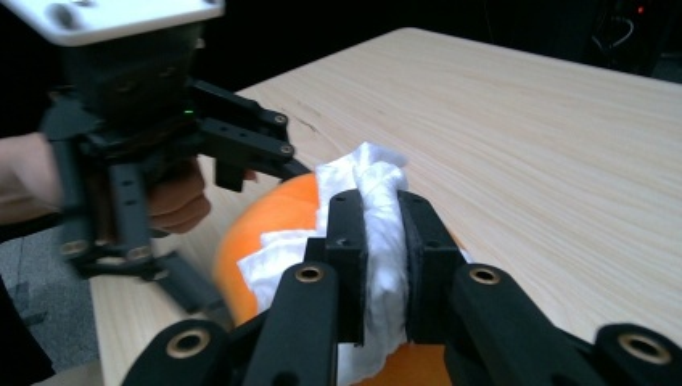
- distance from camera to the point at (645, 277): 22.2 centimeters
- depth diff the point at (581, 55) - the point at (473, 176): 99.9 centimeters
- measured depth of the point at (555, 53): 134.4 centimeters
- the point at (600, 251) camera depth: 24.1 centimeters
